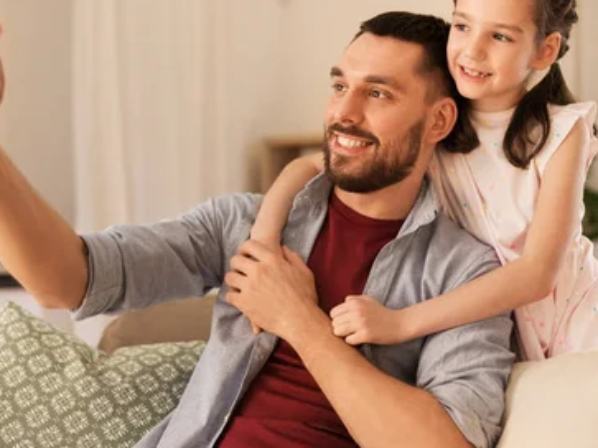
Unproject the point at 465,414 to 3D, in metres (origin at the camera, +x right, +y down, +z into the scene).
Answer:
(0.23, 0.26, 1.30)

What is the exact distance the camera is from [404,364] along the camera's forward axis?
150 centimetres

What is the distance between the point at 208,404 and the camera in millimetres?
1485

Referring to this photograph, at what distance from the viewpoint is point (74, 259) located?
4.52 ft

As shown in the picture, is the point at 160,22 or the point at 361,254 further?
the point at 160,22

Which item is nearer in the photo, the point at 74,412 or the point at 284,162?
the point at 74,412

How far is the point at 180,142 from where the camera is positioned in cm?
329

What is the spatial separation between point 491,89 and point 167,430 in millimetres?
744

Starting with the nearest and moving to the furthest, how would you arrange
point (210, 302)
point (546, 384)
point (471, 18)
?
1. point (546, 384)
2. point (471, 18)
3. point (210, 302)

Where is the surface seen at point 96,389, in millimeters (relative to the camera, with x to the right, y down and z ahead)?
(-348, 284, 1678)

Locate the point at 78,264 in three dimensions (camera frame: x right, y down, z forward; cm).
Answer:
(-31, 6, 139)

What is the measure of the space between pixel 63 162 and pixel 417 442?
6.51ft

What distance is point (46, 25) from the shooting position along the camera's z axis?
2.95 meters

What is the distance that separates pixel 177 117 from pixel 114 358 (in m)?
1.60

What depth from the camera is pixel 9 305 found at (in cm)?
183

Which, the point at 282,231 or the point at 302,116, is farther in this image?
the point at 302,116

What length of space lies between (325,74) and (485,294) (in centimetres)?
271

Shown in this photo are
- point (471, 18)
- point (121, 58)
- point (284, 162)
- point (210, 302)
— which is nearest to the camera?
point (471, 18)

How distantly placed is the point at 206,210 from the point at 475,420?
0.60 metres

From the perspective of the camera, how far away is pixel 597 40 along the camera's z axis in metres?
3.29

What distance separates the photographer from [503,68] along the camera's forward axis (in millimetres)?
1502

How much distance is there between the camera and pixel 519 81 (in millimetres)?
1547

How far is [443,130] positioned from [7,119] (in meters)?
1.63
